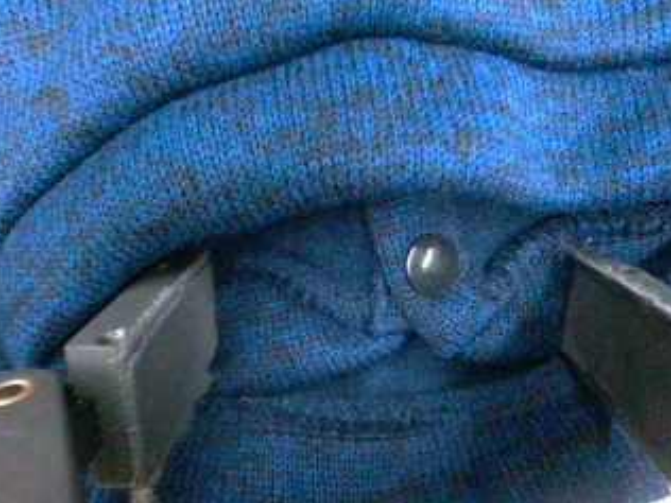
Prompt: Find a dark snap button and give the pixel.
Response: (x=432, y=262)

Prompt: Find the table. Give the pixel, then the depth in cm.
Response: not in the image

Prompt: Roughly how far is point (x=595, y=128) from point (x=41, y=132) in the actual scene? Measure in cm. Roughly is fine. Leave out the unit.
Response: 9

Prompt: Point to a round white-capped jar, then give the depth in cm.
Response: not found

